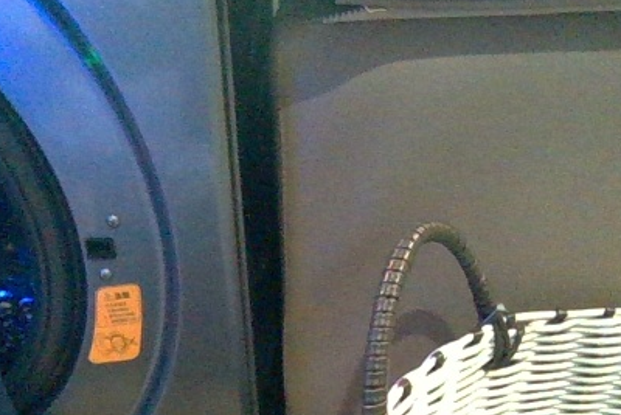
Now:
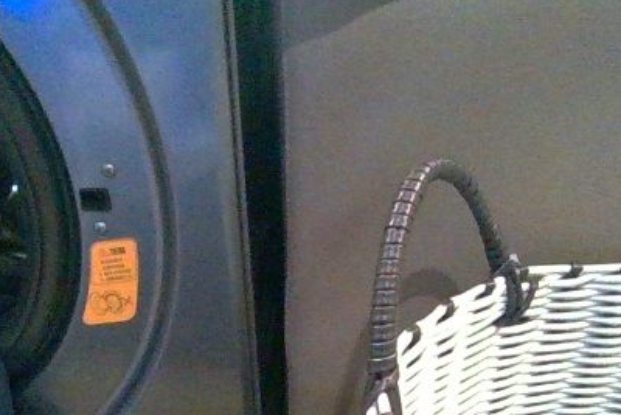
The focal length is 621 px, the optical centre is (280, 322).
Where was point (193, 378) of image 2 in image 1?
[195, 413]
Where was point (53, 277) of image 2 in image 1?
[60, 319]
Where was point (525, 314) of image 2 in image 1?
[513, 358]
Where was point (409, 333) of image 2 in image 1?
[399, 388]
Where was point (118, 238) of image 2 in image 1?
[123, 284]
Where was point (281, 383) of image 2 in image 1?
[280, 413]
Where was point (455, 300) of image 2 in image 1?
[444, 351]
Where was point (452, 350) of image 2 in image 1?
[442, 397]
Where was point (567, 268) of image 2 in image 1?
[552, 314]
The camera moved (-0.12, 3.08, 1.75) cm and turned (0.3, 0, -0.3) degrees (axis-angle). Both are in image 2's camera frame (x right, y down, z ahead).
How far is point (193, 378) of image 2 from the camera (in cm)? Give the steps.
In image 1: (195, 413)
Lens distortion: small
With the camera's turn undone = (195, 413) rotated by (-0.3, 0, 0.3) degrees = (194, 416)
Shift in y = 416 − 378 = 38 px
Pixels from centre = 416 − 322 = 94 px
Depth = (focal length × move down − pixels from centre × move ahead) ÷ shift = (621 × 3.08 − 94 × 1.75) ÷ 38 = (1912.68 − 164.5) ÷ 38 = 1748.18 ÷ 38 = 46.0 cm
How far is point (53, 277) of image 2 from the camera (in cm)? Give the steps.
In image 1: (60, 319)
Lens distortion: small
With the camera's turn undone = (60, 319) rotated by (-0.3, 0, 0.3) degrees = (60, 321)
Shift in y = 321 − 277 = 44 px
Pixels from centre = 321 − 322 = -1 px
Depth = (focal length × move down − pixels from centre × move ahead) ÷ shift = (621 × 3.08 − (-1) × 1.75) ÷ 44 = (1912.68 − (-1.75)) ÷ 44 = 1914.43 ÷ 44 = 43.5 cm
